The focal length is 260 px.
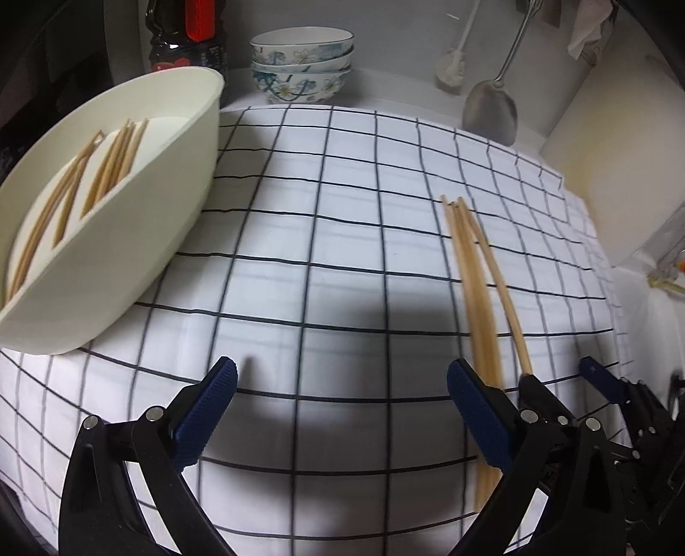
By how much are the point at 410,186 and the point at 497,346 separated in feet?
0.482

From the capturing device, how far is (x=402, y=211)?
0.193m

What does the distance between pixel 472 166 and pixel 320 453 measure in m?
0.294

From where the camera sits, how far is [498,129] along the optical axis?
26.1cm

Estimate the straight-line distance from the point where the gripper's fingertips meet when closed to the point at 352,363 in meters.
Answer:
0.008

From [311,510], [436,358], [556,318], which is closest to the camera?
[311,510]

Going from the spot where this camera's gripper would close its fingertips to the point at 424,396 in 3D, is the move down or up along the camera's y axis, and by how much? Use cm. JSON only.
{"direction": "down", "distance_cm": 2.5}

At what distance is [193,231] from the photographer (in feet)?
0.510

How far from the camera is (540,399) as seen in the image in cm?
11.4

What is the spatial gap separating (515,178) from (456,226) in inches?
6.17

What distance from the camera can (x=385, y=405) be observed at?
125 mm

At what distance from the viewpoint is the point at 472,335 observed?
15.0 cm

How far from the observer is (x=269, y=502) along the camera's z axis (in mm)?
90

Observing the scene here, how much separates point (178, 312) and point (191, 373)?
1.46 inches

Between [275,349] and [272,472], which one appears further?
[275,349]

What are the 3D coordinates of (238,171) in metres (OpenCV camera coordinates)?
(-0.085, -0.094, 0.189)

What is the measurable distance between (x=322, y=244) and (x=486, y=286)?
0.118m

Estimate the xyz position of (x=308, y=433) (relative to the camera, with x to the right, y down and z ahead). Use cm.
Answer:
(-1.7, 7.1, 11.2)

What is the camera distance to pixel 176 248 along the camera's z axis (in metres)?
0.136

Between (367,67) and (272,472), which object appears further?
(367,67)

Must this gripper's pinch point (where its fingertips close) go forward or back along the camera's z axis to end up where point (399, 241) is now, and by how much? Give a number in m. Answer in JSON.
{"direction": "forward", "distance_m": 0.047}

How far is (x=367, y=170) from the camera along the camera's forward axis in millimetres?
211

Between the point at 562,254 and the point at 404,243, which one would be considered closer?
the point at 404,243

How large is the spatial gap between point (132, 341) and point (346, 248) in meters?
0.147

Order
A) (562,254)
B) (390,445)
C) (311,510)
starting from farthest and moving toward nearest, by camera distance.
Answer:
(562,254) → (390,445) → (311,510)

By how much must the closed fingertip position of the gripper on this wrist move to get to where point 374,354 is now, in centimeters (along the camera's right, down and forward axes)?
(1.7, 0.2, 0.7)

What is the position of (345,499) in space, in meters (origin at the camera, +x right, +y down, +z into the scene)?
(0.001, 0.104, 0.097)
